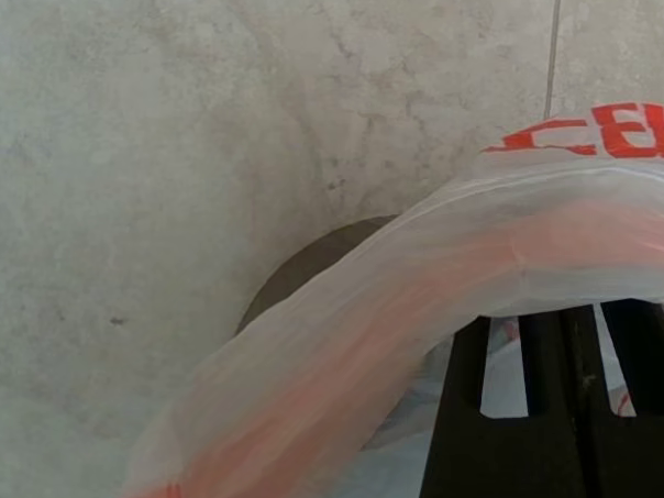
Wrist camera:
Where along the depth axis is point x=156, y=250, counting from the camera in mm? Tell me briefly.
Approximately 387mm.
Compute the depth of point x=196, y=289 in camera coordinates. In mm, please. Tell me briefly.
Looks like 394mm.
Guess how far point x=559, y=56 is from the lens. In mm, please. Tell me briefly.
Roughly 398mm from the viewpoint.
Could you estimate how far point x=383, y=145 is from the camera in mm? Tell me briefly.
Maybe 393mm.
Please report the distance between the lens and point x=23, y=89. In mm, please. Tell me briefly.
Looks like 365mm.
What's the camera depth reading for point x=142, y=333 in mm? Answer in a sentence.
Its depth is about 394mm.
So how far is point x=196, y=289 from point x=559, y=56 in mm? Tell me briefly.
239mm
